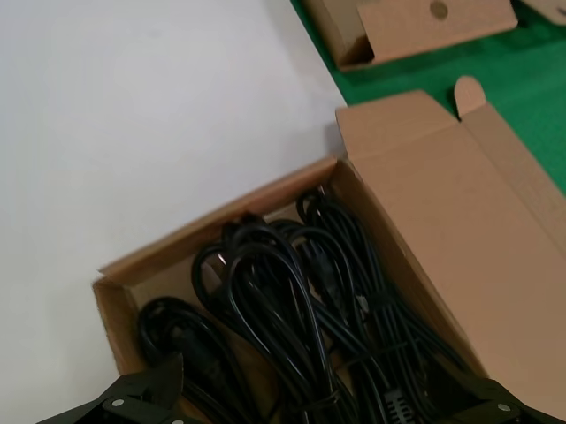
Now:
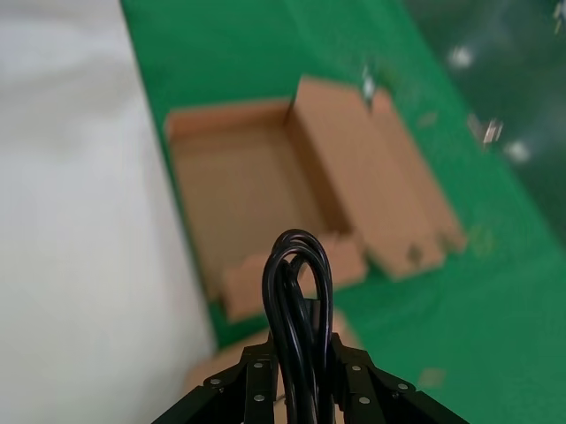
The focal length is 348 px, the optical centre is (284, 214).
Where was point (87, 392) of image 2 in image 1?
[227, 152]
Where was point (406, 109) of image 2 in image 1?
out of view
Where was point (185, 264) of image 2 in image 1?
[300, 34]
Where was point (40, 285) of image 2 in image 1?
[152, 55]
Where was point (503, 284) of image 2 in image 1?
out of view
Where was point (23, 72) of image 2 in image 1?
out of view
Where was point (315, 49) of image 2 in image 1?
out of view
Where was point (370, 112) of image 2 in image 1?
out of view
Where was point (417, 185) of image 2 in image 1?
out of view
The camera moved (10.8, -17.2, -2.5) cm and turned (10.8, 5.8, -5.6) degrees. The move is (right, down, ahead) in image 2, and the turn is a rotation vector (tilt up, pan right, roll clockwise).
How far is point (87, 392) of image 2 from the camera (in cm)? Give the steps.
Same point in image 1: (227, 152)
Lens distortion: small
Corrected for the turn = (227, 152) rotated by (-10.8, -5.8, 5.6) degrees = (195, 211)
Shift in y = 211 - 392 = -181 px
Pixels from centre = 211 - 214 = -3 px
Depth = (focal length · move down - pixels from centre · move ahead) / shift = (348 · (-17.2) - (-3) · (-2.5)) / (-181) = (-5985.6 - 7.5) / (-181) = -5993.1 / (-181) = 33.1 cm
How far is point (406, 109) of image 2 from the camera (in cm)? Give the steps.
Same point in image 1: out of view, so can't triangulate
Estimated depth ≈ 63.4 cm
